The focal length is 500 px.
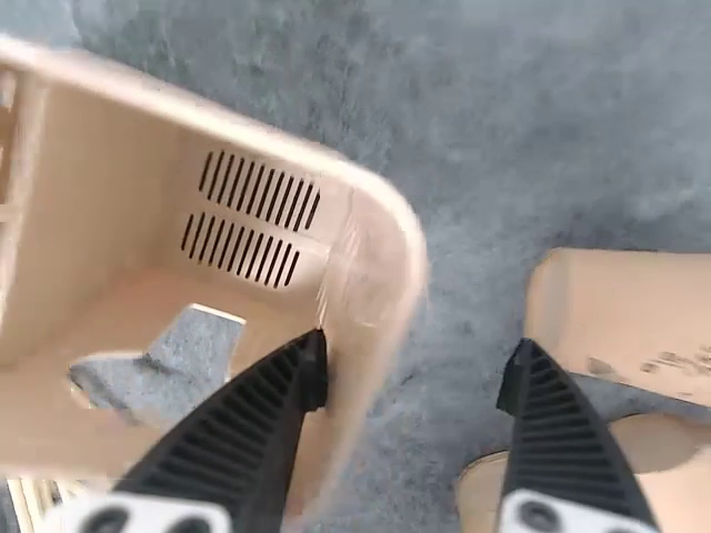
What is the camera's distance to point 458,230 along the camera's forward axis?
0.244m

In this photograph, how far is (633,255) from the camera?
220 millimetres

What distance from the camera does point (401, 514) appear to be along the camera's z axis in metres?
0.276

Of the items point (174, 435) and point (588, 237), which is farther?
point (588, 237)

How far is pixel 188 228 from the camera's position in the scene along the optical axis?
23.7cm

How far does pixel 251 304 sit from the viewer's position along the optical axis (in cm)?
24.4

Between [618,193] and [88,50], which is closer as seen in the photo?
[88,50]

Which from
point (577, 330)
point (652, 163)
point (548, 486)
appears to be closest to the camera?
point (548, 486)

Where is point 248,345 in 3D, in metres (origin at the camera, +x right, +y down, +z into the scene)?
(-0.057, 0.038, 0.240)

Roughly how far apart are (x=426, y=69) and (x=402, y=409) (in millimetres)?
168

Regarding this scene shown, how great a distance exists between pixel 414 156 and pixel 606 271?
9.8 cm

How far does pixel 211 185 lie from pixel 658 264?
0.199 m

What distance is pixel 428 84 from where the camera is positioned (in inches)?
8.92

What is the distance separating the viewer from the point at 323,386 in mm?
124

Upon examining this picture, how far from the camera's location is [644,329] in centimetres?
20.4

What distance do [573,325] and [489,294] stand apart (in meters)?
0.050

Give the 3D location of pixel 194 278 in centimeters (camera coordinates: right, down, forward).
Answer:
(-8.3, 0.5, 24.1)

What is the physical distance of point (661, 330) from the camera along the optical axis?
20.2cm

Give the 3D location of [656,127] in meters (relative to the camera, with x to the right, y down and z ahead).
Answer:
(0.137, -0.067, 0.239)

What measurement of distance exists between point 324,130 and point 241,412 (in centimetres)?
15.9

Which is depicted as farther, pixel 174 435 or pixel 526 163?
pixel 526 163

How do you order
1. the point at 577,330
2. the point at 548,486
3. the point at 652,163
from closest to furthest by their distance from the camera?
the point at 548,486, the point at 577,330, the point at 652,163

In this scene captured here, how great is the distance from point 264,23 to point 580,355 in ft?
0.643
